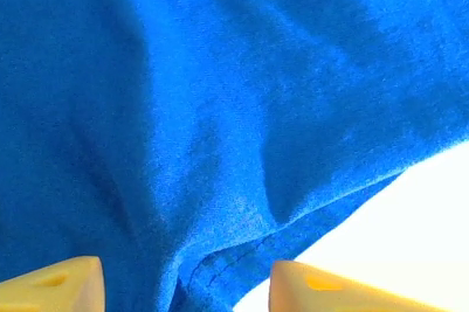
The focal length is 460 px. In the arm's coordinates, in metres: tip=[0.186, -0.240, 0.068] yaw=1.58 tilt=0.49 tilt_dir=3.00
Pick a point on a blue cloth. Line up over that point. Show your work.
Blue cloth: pixel (152, 52)
Spot straight below the gripper: (173, 230)
Error right in the picture ≈ -0.006 m
Error up in the picture ≈ 0.056 m
Picture right, in the arm's axes = (cos(yaw), sin(yaw)) = (cos(1.58), sin(1.58)) = (-0.009, 1.000)
Picture up, in the arm's axes = (-sin(yaw), cos(yaw)) = (-1.000, -0.009)
Move = error right · picture right + error up · picture up = -0.006 · (-0.009, 1.000) + 0.056 · (-1.000, -0.009) = (-0.056, -0.007) m
Target = tip + move = (0.186, -0.240) + (-0.056, -0.007) = (0.130, -0.247) m
Distance to move = √((-0.056)² + (-0.007)²) = 0.056 m
Lined up to begin with (within 0.02 m)? 0.056 ≥ 0.02, so no
